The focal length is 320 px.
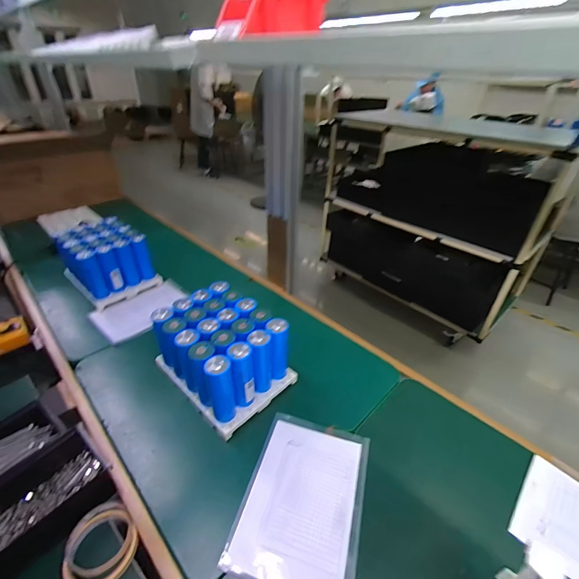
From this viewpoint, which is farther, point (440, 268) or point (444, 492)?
point (440, 268)

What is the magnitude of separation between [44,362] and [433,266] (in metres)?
1.92

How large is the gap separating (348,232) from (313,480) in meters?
1.93

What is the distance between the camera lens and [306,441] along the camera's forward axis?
0.54m

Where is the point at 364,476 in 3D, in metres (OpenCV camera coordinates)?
(0.117, 0.290, 0.489)

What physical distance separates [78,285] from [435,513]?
2.997ft

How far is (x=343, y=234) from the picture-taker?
7.462 ft

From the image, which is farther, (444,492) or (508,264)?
(508,264)

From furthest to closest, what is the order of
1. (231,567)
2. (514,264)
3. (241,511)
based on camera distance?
(514,264) → (241,511) → (231,567)

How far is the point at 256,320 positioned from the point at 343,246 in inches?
72.03

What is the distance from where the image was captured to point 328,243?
2.36 metres

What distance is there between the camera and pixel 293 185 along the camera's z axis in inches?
29.59

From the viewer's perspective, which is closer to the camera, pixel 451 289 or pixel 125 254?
pixel 125 254

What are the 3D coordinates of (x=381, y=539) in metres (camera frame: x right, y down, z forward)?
(0.123, 0.334, 0.421)

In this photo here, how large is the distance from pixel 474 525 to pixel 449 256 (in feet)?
5.30

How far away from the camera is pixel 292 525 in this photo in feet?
1.44

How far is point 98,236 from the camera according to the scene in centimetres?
82.3

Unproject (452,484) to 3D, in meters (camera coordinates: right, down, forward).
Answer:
(0.256, 0.308, 0.497)

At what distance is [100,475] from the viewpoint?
0.45 metres

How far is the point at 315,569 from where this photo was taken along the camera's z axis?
0.40 metres

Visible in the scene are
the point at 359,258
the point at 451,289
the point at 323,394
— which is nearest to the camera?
the point at 323,394

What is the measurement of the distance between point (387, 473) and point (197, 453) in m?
0.32

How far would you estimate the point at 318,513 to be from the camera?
0.45 meters
